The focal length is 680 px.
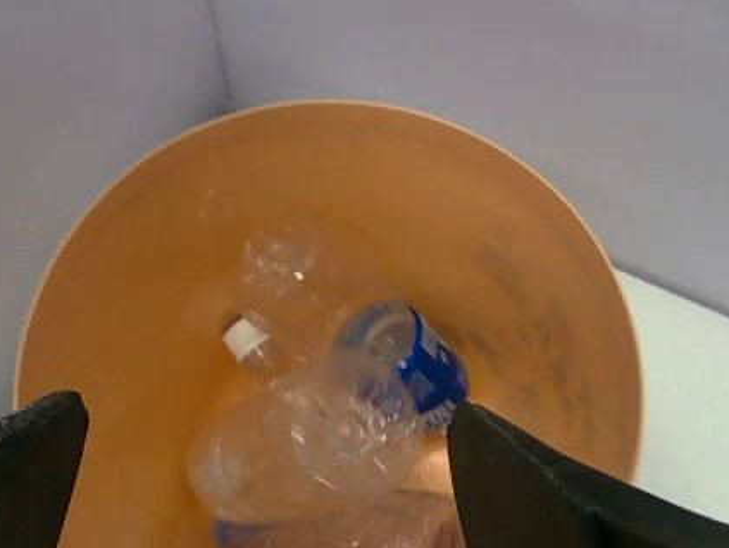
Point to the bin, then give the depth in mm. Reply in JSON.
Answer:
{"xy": [128, 267], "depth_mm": 304}

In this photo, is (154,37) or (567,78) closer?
(567,78)

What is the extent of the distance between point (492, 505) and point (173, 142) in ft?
0.730

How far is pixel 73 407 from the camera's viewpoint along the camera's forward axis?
140 mm

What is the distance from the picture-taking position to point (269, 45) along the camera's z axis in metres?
0.519

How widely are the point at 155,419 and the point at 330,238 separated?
137 mm

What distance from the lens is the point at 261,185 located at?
0.327 metres

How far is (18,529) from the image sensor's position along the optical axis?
107mm

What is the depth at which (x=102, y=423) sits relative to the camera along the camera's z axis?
302 millimetres

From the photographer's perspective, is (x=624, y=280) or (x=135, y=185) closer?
(x=135, y=185)

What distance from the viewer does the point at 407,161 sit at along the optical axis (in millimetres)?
307

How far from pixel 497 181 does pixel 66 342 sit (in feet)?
0.627

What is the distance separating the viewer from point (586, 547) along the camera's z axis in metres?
0.080

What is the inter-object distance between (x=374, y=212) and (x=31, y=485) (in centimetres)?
24.9

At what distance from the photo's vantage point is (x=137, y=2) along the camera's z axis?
17.54 inches

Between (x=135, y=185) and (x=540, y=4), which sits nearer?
(x=135, y=185)

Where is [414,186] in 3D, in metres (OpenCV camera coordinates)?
(0.022, -0.039, 0.319)

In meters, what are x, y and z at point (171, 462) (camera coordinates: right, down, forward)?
(-0.110, 0.108, 0.370)
